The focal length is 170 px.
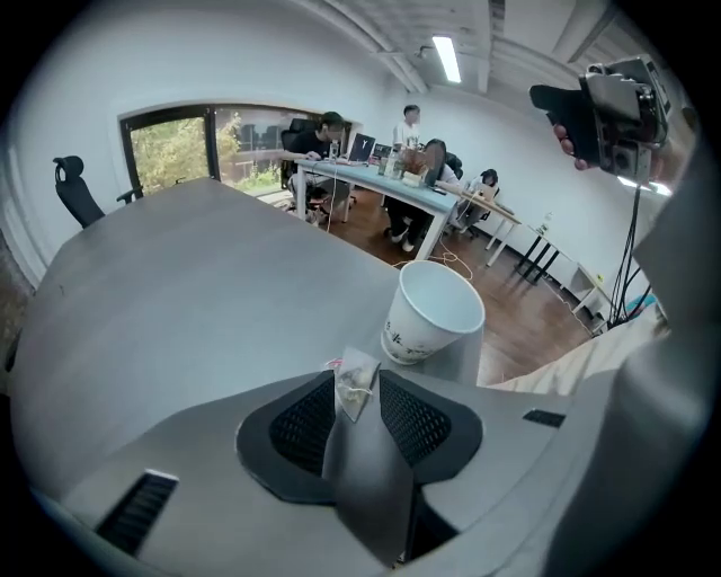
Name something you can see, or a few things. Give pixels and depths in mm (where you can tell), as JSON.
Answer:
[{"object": "cup", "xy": [434, 317]}, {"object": "small pyramid tea bag", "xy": [361, 371], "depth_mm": 150}]

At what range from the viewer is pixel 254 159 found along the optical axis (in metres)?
1.638

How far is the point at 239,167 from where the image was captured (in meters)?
1.547

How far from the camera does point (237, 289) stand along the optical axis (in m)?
0.188

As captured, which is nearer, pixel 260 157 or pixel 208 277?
pixel 208 277

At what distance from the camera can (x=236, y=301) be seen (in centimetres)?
17.5

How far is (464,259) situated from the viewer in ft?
6.673

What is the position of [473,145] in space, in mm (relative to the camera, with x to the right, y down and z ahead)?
(2234, -2724, 2337)

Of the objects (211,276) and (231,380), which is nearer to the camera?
(231,380)

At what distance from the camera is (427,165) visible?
0.844 m

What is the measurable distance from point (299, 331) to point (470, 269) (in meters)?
2.265

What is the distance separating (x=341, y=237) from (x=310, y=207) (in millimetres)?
521

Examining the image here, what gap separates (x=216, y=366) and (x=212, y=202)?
0.488 m

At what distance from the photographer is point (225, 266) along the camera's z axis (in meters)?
0.210

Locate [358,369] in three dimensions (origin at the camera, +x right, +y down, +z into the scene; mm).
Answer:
(0, 79, 151)

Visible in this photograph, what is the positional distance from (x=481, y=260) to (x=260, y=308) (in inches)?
109.95

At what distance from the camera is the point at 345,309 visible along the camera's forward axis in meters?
0.203

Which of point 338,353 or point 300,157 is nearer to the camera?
point 338,353
